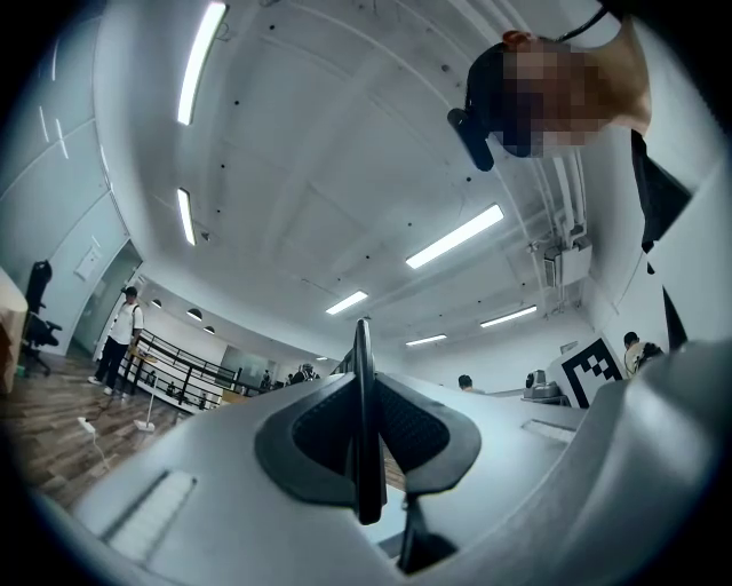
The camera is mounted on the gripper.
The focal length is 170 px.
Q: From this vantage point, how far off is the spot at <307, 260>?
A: 357 centimeters
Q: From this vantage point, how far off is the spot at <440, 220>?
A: 239 centimeters
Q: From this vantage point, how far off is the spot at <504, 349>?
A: 384 centimeters
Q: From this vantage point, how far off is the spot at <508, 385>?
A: 341 centimeters
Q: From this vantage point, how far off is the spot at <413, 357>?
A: 586 centimeters
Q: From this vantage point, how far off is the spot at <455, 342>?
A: 500 centimeters
